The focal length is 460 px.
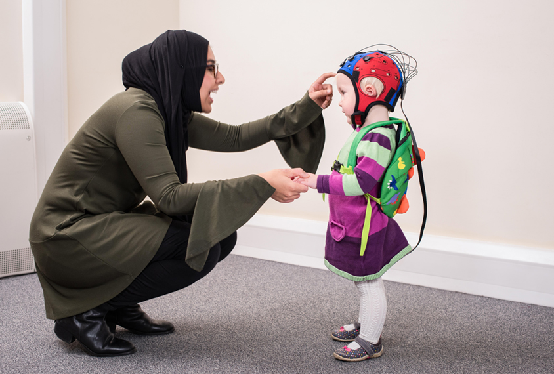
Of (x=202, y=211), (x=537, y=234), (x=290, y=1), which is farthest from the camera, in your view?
(x=290, y=1)

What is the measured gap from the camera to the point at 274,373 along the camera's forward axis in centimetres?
140

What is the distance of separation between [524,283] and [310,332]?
108cm

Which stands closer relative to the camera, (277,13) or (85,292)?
(85,292)

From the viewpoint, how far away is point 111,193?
1.48 metres

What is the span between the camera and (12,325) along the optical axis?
1652 millimetres

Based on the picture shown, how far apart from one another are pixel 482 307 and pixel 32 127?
2.22 meters

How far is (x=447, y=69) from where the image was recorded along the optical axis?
2209mm

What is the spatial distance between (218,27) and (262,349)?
78.7 inches

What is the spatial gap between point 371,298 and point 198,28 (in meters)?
2.11

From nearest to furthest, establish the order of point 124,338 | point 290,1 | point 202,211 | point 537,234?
1. point 202,211
2. point 124,338
3. point 537,234
4. point 290,1

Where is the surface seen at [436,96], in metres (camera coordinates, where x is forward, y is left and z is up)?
(2.24, -0.79, 0.44)

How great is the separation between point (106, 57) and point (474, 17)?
191cm

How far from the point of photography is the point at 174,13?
2912mm

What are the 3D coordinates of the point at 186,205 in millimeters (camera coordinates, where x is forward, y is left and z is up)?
(1341, 268, -55)

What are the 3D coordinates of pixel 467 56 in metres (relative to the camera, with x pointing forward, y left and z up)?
(2.17, -0.91, 0.62)

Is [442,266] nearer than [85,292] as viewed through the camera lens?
No

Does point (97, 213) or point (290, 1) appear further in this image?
point (290, 1)

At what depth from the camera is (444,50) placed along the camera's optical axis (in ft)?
7.24

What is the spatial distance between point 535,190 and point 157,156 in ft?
5.70

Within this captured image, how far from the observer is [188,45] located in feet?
4.79

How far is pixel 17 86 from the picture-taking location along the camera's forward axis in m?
2.20

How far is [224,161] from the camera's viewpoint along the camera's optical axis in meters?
2.89
